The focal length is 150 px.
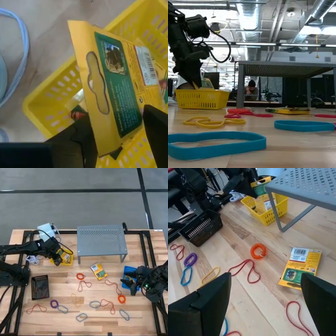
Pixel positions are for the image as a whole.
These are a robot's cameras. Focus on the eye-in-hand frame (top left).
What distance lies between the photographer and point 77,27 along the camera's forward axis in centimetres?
7.2

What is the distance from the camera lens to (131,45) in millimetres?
120

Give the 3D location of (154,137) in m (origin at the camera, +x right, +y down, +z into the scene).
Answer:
(0.040, 0.031, 0.080)

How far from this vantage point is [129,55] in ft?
0.36

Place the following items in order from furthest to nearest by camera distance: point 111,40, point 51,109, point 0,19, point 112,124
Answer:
1. point 0,19
2. point 51,109
3. point 111,40
4. point 112,124

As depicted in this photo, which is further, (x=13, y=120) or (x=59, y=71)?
(x=13, y=120)

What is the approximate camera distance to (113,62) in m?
0.09

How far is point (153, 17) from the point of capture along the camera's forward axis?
140mm

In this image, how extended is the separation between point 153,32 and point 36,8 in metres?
0.15

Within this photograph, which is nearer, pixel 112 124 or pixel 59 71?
pixel 112 124

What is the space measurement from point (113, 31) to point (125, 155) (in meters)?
0.12

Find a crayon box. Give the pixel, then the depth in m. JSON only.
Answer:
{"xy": [116, 84], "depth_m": 0.086}

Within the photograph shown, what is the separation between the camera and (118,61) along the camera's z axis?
0.310ft

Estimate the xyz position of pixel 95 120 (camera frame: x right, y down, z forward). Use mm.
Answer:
(5, 16, 67)

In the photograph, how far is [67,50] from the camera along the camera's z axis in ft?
0.62

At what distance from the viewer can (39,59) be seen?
0.629ft

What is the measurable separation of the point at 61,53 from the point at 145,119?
13.1 centimetres
